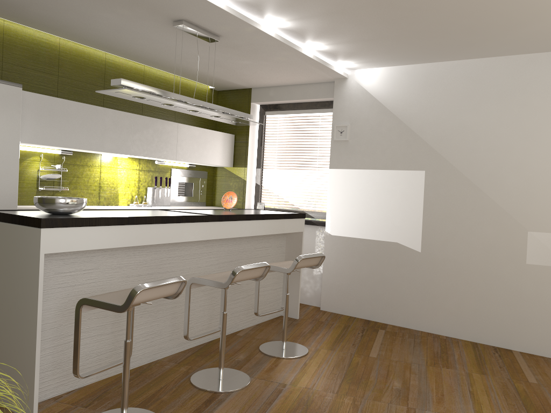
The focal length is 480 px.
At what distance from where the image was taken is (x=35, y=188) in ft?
14.6

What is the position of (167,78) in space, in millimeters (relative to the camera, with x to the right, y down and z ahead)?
(-1299, -1538, 5718)

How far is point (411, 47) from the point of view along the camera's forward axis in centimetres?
441

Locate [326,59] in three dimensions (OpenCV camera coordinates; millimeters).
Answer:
(535, -1533, 4971)

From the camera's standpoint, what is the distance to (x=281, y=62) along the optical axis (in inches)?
191

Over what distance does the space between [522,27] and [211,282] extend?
3090 mm

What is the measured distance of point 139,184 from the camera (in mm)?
5470

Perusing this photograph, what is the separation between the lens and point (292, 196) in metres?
6.12

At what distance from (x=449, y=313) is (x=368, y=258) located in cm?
99

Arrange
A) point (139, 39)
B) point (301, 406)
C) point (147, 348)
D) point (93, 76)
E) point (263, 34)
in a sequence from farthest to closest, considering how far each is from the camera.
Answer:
1. point (93, 76)
2. point (139, 39)
3. point (263, 34)
4. point (147, 348)
5. point (301, 406)

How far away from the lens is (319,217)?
5.86 metres

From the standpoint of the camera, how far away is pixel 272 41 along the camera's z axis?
419 centimetres

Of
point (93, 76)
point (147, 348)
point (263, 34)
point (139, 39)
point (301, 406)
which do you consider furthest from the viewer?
point (93, 76)

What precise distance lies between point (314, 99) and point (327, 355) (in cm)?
307

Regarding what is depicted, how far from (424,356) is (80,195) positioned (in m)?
3.63

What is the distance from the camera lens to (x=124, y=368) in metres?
2.62

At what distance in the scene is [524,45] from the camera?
164 inches

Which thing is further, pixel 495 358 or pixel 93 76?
pixel 93 76

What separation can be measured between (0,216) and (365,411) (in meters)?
2.52

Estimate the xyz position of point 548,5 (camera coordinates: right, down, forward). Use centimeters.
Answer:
(189, -139, 331)

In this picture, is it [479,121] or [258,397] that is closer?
[258,397]

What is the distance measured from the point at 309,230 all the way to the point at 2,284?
357 cm

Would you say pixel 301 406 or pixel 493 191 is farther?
pixel 493 191
